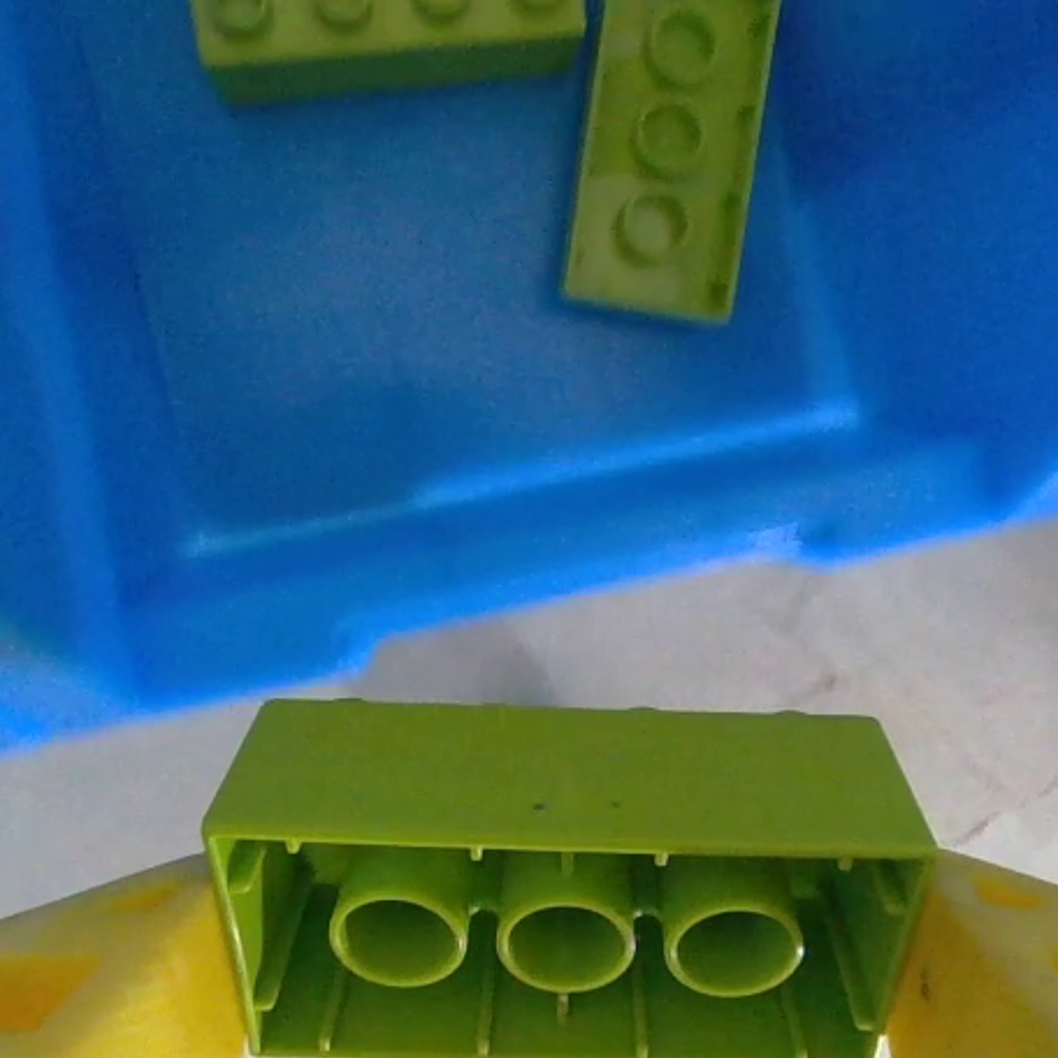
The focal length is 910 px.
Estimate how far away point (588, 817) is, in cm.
8.1
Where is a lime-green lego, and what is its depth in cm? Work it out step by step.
Position in the image: (641, 887)
Opposite edges: (215, 876), (922, 897)
Size in the image = sqrt((922 - 215)^2 + (897 - 876)^2) = 707 px
Physical size ≈ 6.2 cm
Distance from the camera = focal length * physical size / size in the image = 910 * 6.2 / 707 = 8.0 cm
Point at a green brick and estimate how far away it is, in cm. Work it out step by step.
Position in the image: (263, 47)
Opposite edges: (200, 52), (576, 52)
Size in the image = 576 - 200 = 376 px
Physical size ≈ 6.4 cm
Distance from the camera = focal length * physical size / size in the image = 910 * 6.4 / 376 = 15.5 cm
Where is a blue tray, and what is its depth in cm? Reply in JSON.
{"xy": [212, 395], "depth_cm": 16.8}
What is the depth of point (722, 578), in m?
0.195
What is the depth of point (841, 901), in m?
0.094
